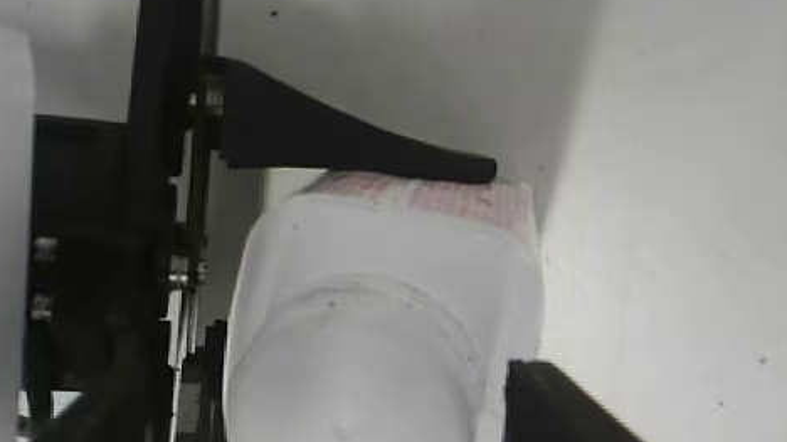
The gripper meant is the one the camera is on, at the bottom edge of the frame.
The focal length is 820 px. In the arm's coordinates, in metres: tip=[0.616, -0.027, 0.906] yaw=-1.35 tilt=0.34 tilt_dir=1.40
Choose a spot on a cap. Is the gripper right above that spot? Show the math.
Cap: at (359, 404)
Going straight down, the gripper lands at: (329, 425)
Offset right in the picture ≈ 0.004 m
Offset up in the picture ≈ 0.004 m
Picture right, in the arm's axes = (cos(yaw), sin(yaw)) = (cos(-1.35), sin(-1.35)) = (0.219, -0.976)
Picture up, in the arm's axes = (-sin(yaw), cos(yaw)) = (0.976, 0.219)
Move = offset right × picture right + offset up × picture up = 0.004 × (0.219, -0.976) + 0.004 × (0.976, 0.219) = (0.005, -0.003) m
Target = tip + move = (0.616, -0.027) + (0.005, -0.003) = (0.621, -0.030) m
Length of the move = √(0.005² + (-0.003)²) = 0.006 m
Lined up (within 0.02 m)? 0.006 < 0.02, so yes
